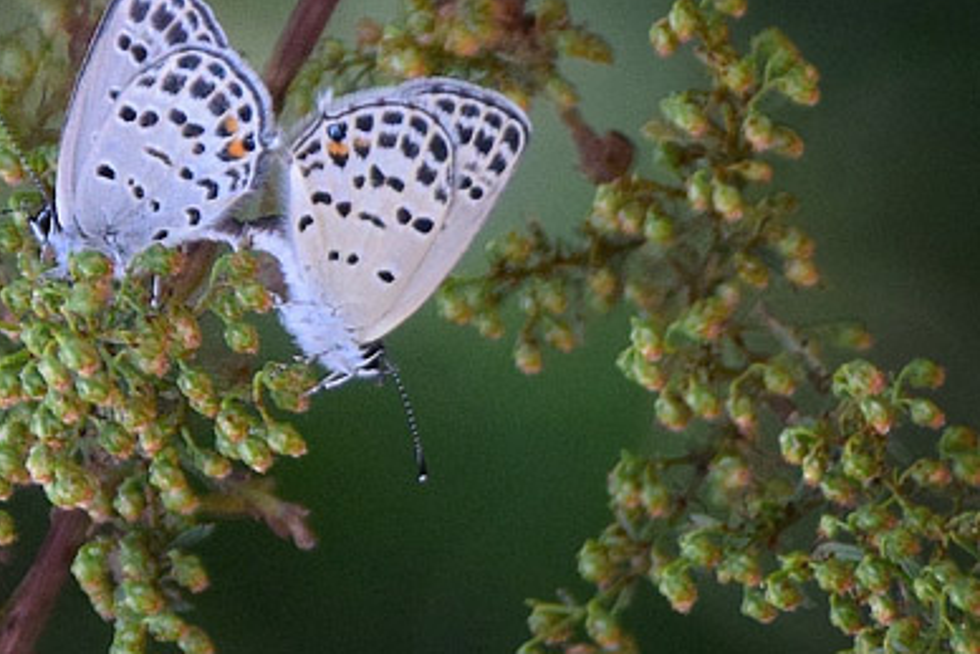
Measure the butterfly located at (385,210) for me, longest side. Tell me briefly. Measured end to end, the butterfly located at (385,210) is approximately 1.5 centimetres.
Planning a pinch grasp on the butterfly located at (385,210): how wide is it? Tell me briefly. The physical width of the butterfly located at (385,210) comes out to 0.9 centimetres.
